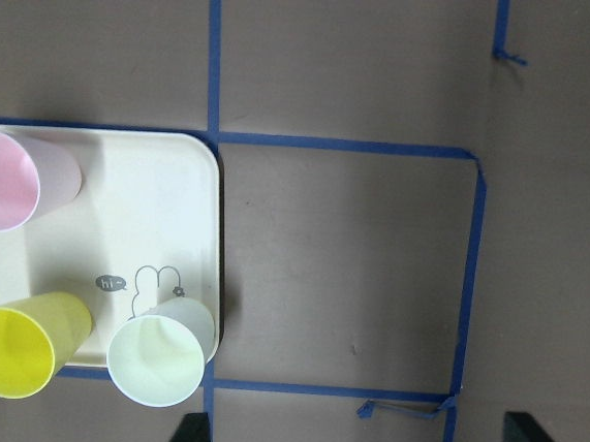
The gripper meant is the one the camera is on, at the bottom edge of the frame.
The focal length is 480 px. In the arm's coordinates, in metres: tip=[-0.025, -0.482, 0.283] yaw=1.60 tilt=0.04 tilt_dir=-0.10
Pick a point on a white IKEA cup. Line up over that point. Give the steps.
White IKEA cup: at (159, 353)
Where the gripper would land: (341, 265)
Offset right in the image ≈ -0.170 m
Offset up in the image ≈ -0.079 m
Image right, in the arm's axes = (cos(yaw), sin(yaw)) = (cos(1.60), sin(1.60)) = (-0.029, 1.000)
Image up, in the arm's axes = (-sin(yaw), cos(yaw)) = (-1.000, -0.029)
Move = offset right · image right + offset up · image up = -0.170 · (-0.029, 1.000) + (-0.079) · (-1.000, -0.029) = (0.084, -0.168) m
Goal = tip + move = (-0.025, -0.482) + (0.084, -0.168) = (0.059, -0.650) m
Length of the move = √(0.084² + (-0.168)²) = 0.188 m
Already lined up (within 0.02 m)? 0.188 ≥ 0.02, so no
